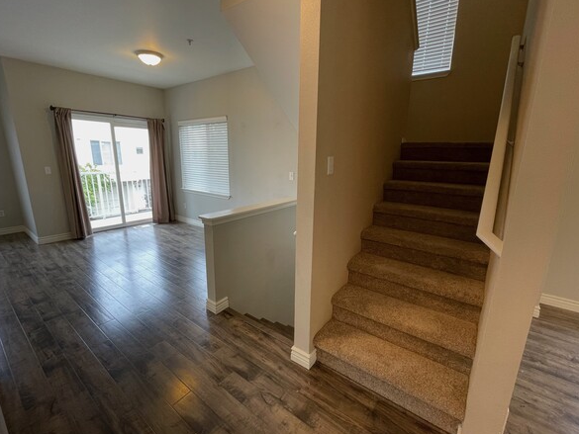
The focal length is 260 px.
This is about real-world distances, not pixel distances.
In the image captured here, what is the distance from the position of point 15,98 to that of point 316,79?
4790 mm

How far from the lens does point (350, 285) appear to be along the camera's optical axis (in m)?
2.12

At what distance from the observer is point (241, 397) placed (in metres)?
1.58

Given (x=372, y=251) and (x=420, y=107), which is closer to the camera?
(x=372, y=251)

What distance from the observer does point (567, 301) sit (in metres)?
2.48

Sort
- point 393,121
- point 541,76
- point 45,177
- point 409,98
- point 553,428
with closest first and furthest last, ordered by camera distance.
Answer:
point 541,76 → point 553,428 → point 393,121 → point 409,98 → point 45,177

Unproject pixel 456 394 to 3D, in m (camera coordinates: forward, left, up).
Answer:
(1.40, -0.89, -0.95)

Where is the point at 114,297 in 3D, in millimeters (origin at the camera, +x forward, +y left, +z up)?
(2713, 1767, -810)

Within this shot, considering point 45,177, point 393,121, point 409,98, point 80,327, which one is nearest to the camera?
point 80,327

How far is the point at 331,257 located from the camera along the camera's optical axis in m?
1.89

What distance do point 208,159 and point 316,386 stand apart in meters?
4.33

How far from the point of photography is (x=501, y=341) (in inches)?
43.4

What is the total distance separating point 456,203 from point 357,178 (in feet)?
3.13

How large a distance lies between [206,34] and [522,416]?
4137 mm

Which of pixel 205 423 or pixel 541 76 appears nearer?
pixel 541 76

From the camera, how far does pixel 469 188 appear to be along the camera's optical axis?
2187 mm

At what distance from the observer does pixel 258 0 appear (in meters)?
2.05

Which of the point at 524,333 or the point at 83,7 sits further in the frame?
the point at 83,7

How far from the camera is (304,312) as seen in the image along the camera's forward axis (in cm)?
180

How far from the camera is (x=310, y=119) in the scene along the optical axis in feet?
4.90

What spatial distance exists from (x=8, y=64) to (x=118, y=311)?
399 centimetres

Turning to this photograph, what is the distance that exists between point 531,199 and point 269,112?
348cm

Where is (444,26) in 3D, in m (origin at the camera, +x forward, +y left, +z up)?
(3.27, -1.98, 2.42)
